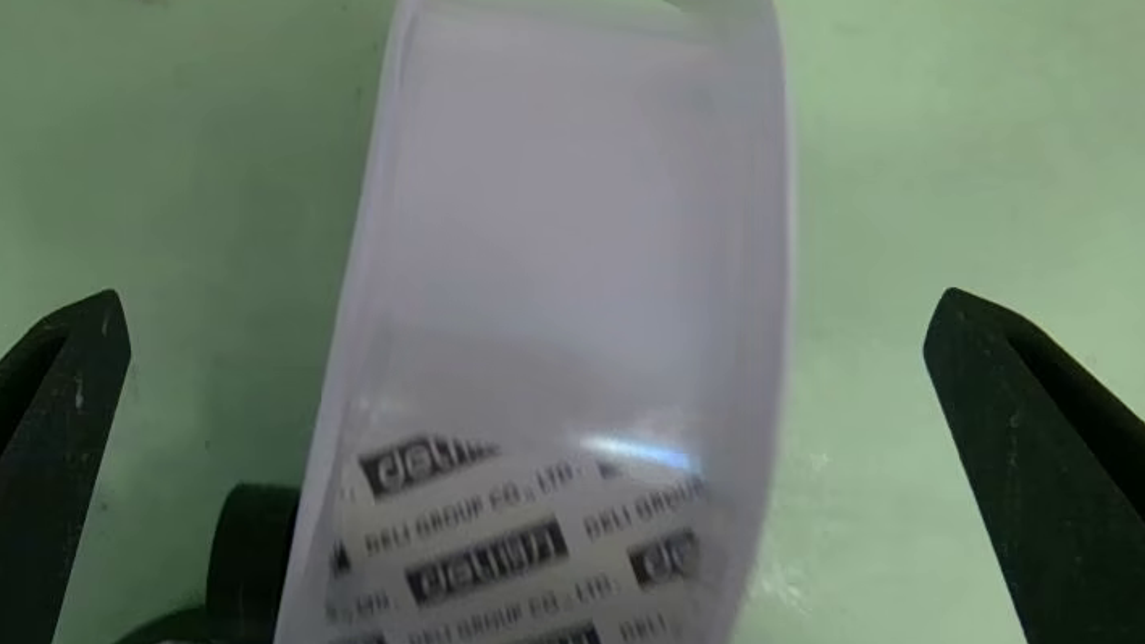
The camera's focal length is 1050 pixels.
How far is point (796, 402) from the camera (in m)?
0.19
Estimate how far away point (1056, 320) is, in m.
0.19
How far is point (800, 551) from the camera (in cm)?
19.7
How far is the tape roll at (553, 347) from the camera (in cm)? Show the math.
Real size ~ 3.7 cm
Edge pixels: (330, 354), (777, 432)
Apparent size = sqrt((777 - 330)**2 + (432 - 354)**2) = 454 px
Depth = focal length * real size / apparent size = 1050 * 3.7 / 454 = 8.6 cm
